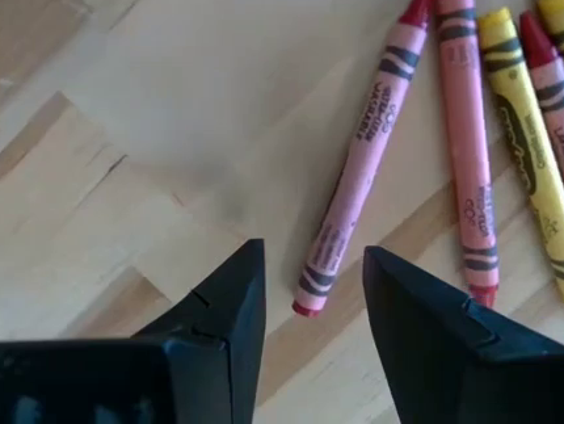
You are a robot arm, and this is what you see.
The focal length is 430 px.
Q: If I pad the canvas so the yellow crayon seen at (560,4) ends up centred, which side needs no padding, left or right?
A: Left
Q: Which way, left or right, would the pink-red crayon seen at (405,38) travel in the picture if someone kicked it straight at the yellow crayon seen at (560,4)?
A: Right
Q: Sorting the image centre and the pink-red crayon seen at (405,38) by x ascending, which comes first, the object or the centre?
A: The centre
